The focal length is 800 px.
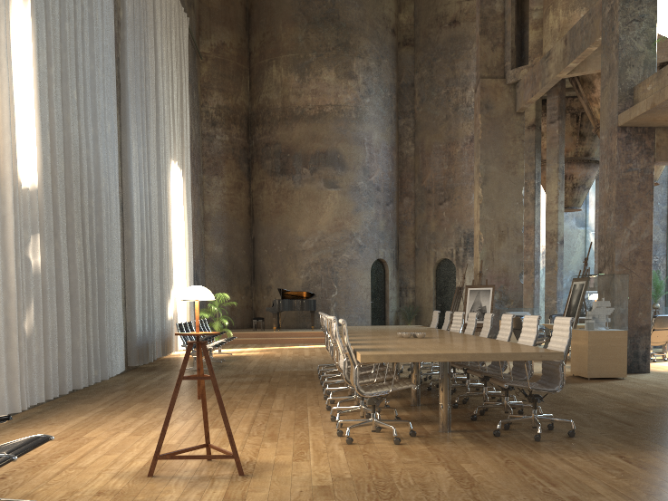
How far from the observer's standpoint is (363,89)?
2644 centimetres

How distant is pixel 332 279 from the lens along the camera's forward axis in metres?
25.7

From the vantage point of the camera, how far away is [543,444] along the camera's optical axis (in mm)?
6245

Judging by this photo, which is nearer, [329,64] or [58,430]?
[58,430]

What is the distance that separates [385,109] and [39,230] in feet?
62.8

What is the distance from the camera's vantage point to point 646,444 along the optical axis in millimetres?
6178

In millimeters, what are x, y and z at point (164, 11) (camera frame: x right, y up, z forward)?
(-3680, 5142, 18479)

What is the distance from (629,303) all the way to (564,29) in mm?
6886

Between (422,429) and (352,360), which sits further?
(422,429)

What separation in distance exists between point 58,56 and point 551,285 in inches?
485

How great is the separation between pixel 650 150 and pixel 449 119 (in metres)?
14.4

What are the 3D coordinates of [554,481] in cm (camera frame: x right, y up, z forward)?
(141, -147, 491)

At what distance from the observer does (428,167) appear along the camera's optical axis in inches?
1074

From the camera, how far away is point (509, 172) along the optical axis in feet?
64.2

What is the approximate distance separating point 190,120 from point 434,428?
58.9 ft

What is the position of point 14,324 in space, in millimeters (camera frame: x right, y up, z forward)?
(-3186, -748, 8031)

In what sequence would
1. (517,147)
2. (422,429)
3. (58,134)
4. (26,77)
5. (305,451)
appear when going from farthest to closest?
(517,147)
(58,134)
(26,77)
(422,429)
(305,451)

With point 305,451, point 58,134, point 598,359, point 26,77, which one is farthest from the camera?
point 598,359

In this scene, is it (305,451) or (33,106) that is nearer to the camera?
(305,451)

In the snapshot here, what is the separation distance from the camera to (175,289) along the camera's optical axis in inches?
719

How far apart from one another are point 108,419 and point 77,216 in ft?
11.9

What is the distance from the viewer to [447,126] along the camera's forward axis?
26777 mm

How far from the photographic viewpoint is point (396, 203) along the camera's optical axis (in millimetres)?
27545
